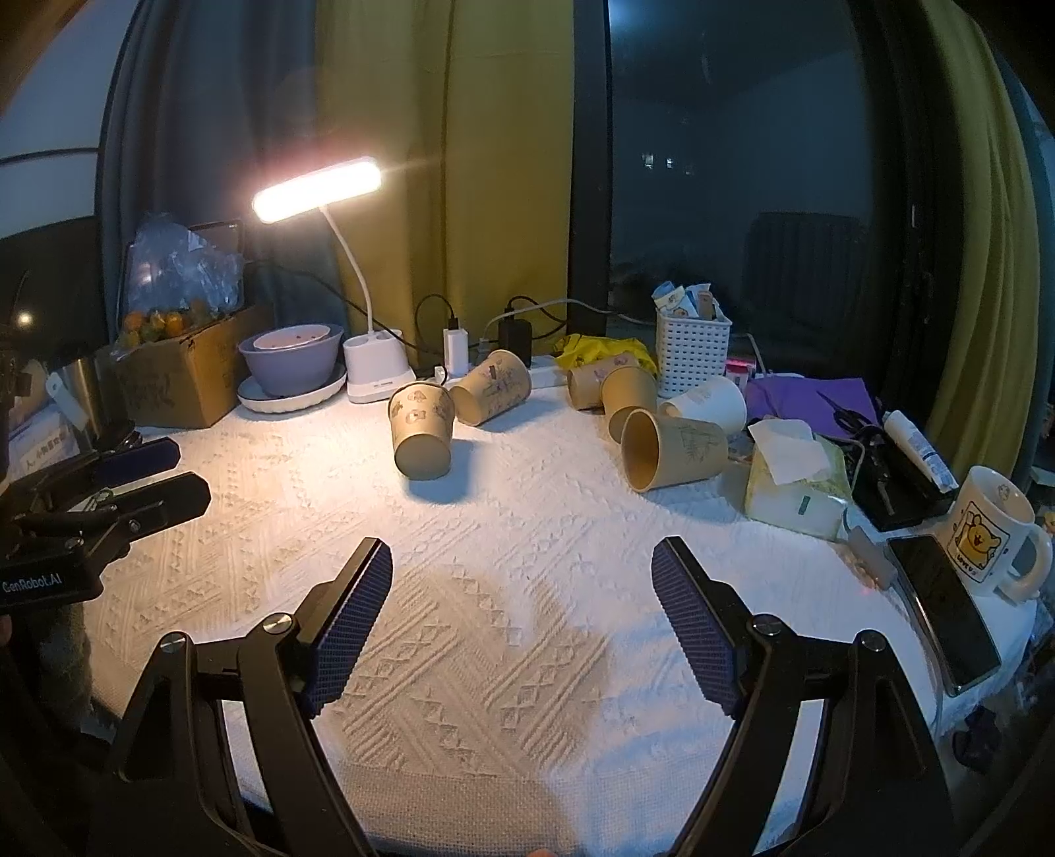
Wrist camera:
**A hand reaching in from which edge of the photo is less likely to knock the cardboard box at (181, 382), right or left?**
right

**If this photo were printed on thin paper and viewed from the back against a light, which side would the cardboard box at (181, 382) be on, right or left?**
right

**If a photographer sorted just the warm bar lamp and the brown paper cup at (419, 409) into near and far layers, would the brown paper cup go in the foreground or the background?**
the foreground

